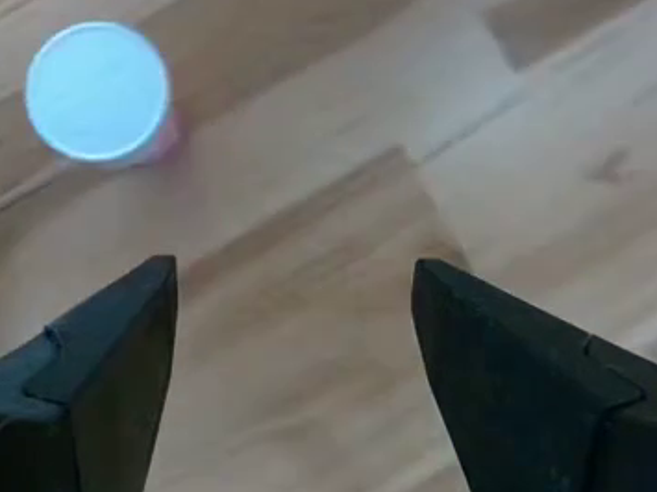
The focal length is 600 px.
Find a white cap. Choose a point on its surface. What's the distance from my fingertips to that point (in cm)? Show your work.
Where the fingertips would meet: pixel (307, 287), depth ≈ 11.0 cm
White cap: pixel (97, 93), depth ≈ 11.5 cm
Forward = object depth − fingertip depth = 11.5 − 11.0 = 0.5 cm
Right of the fingertips ≈ -4.0 cm
Down from the fingertips ≈ -3.6 cm
Distance = √(forward² + right² + down²) = √(0.5² + (-4.0)² + (-3.6)²) = 5.4 cm
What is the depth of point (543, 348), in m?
0.071
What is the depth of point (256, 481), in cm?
17.3
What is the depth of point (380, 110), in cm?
17.4
